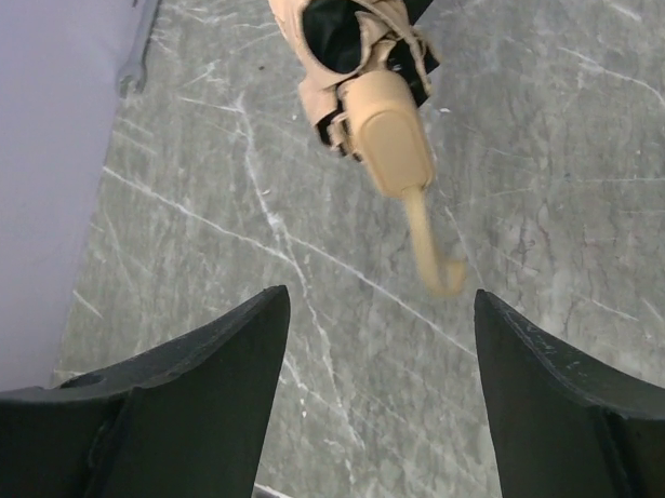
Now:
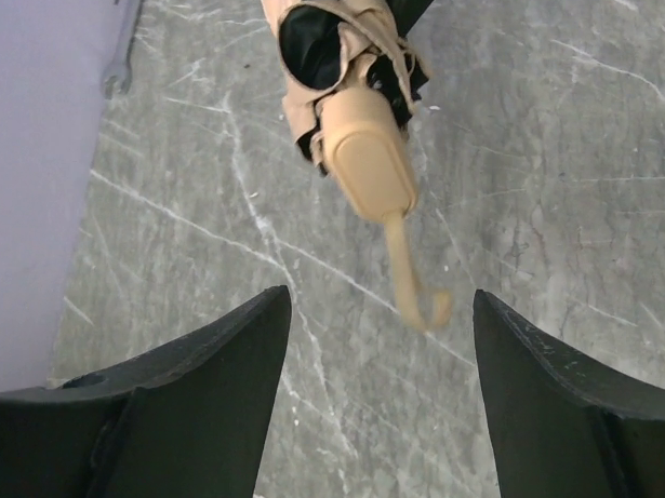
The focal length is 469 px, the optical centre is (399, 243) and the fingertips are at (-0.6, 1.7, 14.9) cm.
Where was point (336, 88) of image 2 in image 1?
[359, 71]
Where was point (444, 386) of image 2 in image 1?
[451, 378]
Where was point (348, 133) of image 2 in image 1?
[373, 112]
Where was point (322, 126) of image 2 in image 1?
[345, 108]
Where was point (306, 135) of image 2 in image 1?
[326, 118]
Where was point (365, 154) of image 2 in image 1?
[388, 132]
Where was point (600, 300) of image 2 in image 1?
[603, 296]
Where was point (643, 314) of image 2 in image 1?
[645, 309]
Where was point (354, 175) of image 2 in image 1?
[377, 151]
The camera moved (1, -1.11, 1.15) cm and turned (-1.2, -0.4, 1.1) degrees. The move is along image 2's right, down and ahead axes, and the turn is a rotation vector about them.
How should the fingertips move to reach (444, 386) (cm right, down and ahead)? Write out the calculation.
Same point in image 1: (451, 378)
Lens distortion: small
With the camera's turn undone = (451, 378) rotated by (1.2, 0.4, -1.1) degrees = (456, 366)
Parallax in y = 366 - 386 = -20 px
Pixels from centre = 366 - 243 = 123 px
Depth = (focal length * move down - pixels from centre * move ahead) / parallax = (469 * (-1.11) - 123 * 1.15) / (-20) = (-520.59 - 141.45) / (-20) = -662.04 / (-20) = 33.1 cm
Right of the camera = (x - centre x) * depth / focal length = (444 - 399) * 33.1 / 469 = 3.2 cm
Down from the camera = (y - centre y) * depth / focal length = (386 - 243) * 33.1 / 469 = 10.1 cm
From the fingertips = (right, down, depth) - fingertips = (3.2, 10.1, 33.1) - (-0.6, 1.7, 14.9) = (3.8, 8.4, 18.2) cm
Between the fingers? no
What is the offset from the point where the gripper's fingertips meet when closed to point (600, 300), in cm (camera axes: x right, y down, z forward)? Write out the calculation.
Same point in image 1: (603, 296)
Lens distortion: small
With the camera's turn undone = (603, 296) rotated by (1.2, 0.4, -1.1) degrees = (607, 282)
Parallax in y = 282 - 300 = -18 px
Pixels from centre = 282 - 243 = 39 px
Depth = (focal length * move down - pixels from centre * move ahead) / parallax = (469 * (-1.11) - 39 * 1.15) / (-18) = (-520.59 - 44.85) / (-18) = -565.44 / (-18) = 31.4 cm
Right of the camera = (x - centre x) * depth / focal length = (600 - 399) * 31.4 / 469 = 13.5 cm
Down from the camera = (y - centre y) * depth / focal length = (300 - 243) * 31.4 / 469 = 3.8 cm
From the fingertips = (right, down, depth) - fingertips = (13.5, 3.8, 31.4) - (-0.6, 1.7, 14.9) = (14.1, 2.1, 16.5) cm
Between the fingers? no
